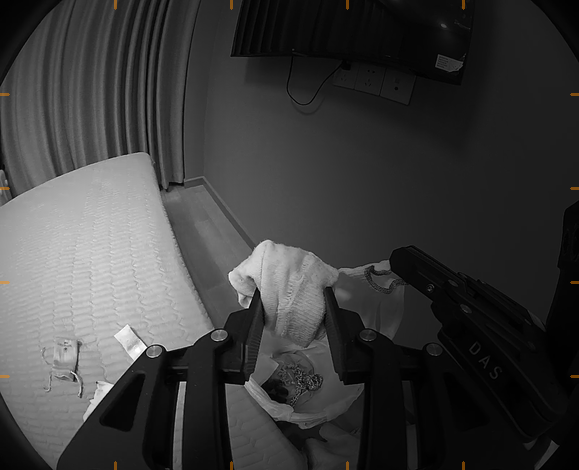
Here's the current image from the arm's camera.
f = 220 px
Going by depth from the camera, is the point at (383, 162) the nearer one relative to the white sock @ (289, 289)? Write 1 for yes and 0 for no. 0
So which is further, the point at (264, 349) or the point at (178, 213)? The point at (178, 213) is farther.
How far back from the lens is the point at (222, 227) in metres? The point at (222, 227) sits about 1.379 meters away.
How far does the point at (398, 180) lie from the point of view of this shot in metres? Around 0.506 meters.
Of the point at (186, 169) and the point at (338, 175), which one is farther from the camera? Looks like the point at (186, 169).
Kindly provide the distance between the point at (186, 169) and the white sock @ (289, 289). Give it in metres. Roughly 1.809 meters.
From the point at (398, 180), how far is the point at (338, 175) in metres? ~0.202 meters
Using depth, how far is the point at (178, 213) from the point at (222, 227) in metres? Estimated: 0.366 meters.
